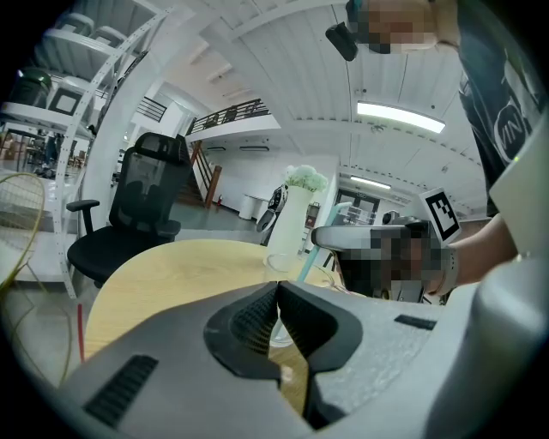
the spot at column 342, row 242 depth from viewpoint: 13.3 cm
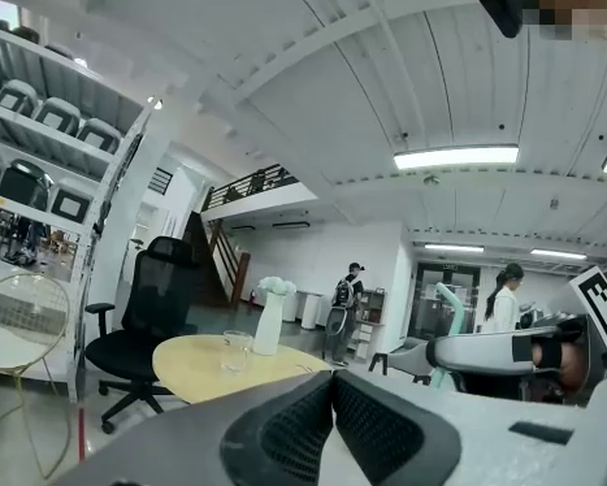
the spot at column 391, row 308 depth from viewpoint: 333.5 cm
